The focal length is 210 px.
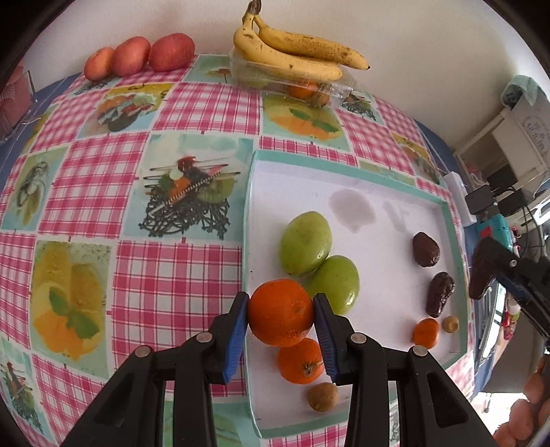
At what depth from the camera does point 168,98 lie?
195 millimetres

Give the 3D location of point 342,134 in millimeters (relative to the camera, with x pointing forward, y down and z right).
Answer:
(246, -142, 85)

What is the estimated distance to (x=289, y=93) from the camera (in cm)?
24.8

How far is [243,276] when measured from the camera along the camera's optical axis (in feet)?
0.43

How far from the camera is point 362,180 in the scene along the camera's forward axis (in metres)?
0.21

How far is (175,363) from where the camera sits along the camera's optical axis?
6.4 cm

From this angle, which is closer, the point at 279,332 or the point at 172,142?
the point at 279,332

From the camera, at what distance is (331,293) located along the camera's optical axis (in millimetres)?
138

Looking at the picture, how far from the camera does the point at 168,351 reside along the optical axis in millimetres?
68

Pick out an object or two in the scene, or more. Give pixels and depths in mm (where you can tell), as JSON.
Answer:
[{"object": "clear plastic box", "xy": [323, 89]}, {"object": "white tray", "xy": [366, 252], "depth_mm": 198}]

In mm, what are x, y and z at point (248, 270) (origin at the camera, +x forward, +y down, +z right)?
(161, 22, -23)

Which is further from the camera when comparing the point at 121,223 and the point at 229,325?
the point at 121,223

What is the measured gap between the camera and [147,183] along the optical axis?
0.16 meters

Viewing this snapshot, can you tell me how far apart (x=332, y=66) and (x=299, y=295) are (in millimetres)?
307

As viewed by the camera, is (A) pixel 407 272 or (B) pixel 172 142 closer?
(B) pixel 172 142

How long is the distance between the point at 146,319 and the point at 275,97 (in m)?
0.30

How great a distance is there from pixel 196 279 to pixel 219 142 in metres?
0.14

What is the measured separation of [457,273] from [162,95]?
0.47 m
